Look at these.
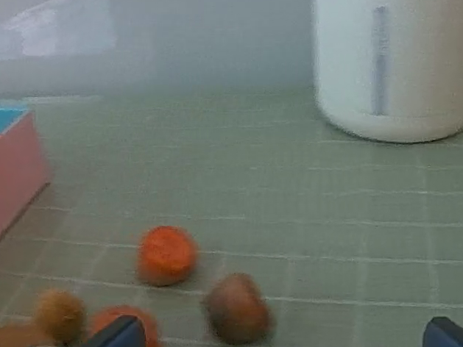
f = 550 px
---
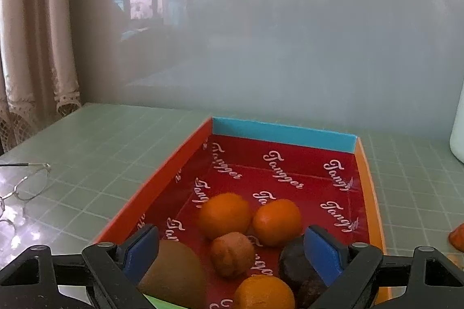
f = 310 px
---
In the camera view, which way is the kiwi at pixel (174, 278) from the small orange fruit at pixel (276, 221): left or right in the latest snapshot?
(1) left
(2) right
1
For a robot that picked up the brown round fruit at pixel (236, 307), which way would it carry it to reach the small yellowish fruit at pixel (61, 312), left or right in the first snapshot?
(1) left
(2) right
1
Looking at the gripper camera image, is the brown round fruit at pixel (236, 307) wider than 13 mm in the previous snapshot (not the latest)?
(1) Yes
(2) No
1
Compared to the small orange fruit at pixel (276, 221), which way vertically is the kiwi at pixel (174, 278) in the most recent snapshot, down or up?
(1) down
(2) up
1
